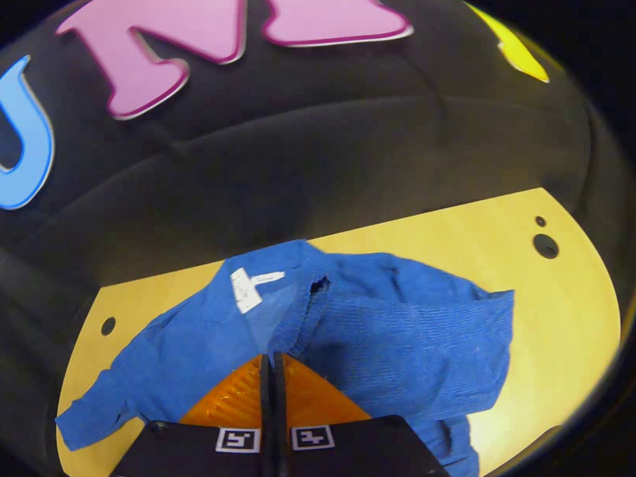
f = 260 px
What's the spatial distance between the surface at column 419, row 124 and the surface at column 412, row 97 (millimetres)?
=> 44
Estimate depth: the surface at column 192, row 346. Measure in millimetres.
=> 302
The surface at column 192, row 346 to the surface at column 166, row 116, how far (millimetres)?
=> 363
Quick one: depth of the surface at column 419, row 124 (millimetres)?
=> 270
